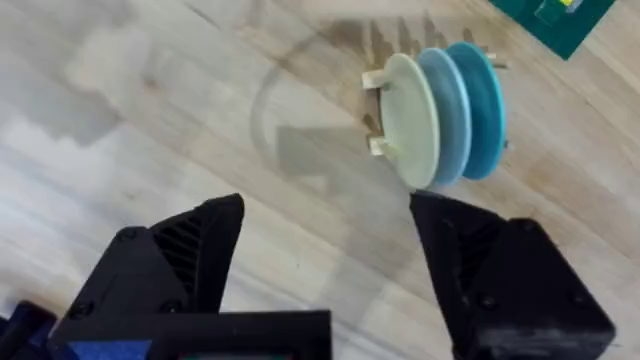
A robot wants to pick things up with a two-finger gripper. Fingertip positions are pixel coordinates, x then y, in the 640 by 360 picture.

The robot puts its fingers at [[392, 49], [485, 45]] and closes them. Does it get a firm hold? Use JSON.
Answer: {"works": false, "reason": "slips"}

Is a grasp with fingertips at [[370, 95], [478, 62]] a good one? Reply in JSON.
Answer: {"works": true}

